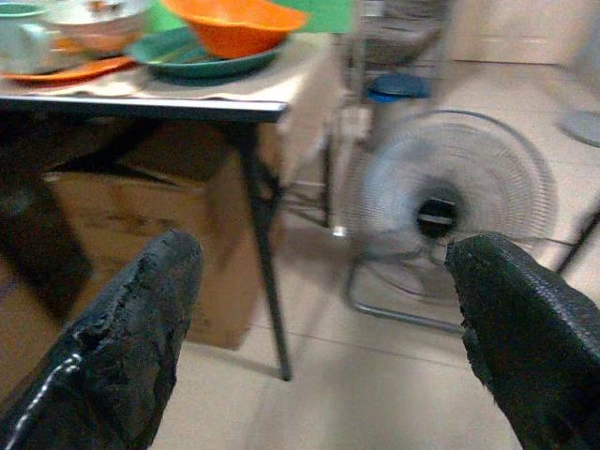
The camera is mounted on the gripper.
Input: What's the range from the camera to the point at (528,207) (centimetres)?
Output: It's 79.7 cm away.
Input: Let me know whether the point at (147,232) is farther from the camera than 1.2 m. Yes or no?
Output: no
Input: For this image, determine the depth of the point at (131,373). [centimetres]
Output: Maybe 6.4 cm.
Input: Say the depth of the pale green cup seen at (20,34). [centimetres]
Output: The depth is 52.1 cm.
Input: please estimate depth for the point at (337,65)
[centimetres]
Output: Depth: 66.9 cm.
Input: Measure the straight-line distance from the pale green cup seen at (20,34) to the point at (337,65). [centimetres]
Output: 47.1 cm or so.
